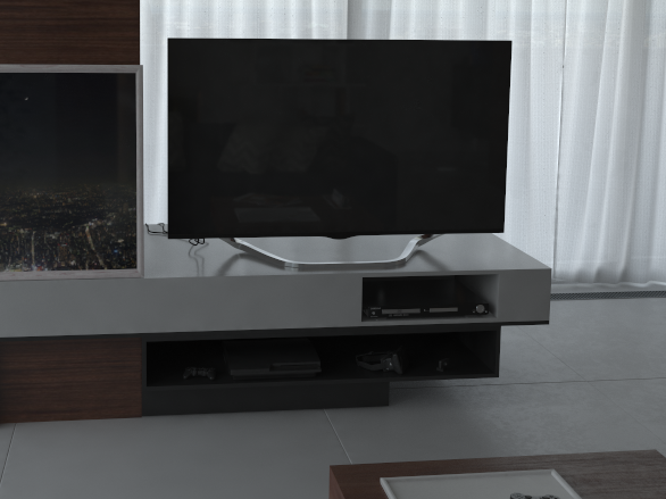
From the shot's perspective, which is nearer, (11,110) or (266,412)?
(11,110)

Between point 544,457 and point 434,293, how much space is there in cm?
126

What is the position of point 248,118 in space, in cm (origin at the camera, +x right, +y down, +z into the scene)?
(-29, -45, 346)

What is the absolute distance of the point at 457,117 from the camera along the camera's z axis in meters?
3.62

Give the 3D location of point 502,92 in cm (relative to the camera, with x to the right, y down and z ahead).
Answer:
(61, -57, 363)

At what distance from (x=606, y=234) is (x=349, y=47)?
93.8 inches

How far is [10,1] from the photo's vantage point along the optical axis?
3.07m

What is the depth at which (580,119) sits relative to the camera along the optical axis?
515 centimetres

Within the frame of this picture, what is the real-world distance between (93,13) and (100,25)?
0.05m

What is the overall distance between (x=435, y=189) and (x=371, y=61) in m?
0.52

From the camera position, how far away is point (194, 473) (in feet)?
10.1

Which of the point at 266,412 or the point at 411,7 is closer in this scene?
the point at 266,412

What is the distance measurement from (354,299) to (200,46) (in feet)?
3.33

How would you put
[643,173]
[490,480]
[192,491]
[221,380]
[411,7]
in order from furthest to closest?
[643,173], [411,7], [221,380], [192,491], [490,480]

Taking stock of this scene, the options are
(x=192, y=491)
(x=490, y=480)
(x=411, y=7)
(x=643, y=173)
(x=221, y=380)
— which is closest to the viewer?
(x=490, y=480)

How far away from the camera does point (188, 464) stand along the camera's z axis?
314 cm

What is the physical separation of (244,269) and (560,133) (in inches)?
90.9

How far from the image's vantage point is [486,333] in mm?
3706

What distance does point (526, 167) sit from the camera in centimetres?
510

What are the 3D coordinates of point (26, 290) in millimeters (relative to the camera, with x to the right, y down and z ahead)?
(-998, 135, 3238)

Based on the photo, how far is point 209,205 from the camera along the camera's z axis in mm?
3507

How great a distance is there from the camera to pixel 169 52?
336 cm

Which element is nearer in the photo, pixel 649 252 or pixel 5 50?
pixel 5 50
